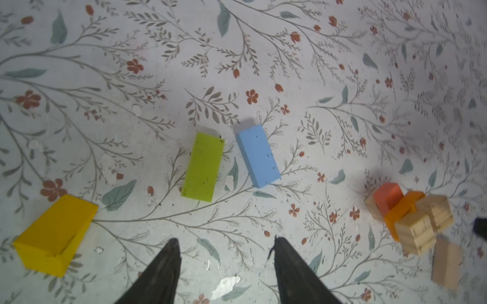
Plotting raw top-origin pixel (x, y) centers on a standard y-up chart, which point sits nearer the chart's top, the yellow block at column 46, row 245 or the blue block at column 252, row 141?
The yellow block.
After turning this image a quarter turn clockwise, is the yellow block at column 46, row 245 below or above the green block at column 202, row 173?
Above.
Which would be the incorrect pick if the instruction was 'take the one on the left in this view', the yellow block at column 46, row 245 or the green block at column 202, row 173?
The green block.
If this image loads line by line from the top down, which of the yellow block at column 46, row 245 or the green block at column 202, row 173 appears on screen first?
The green block.
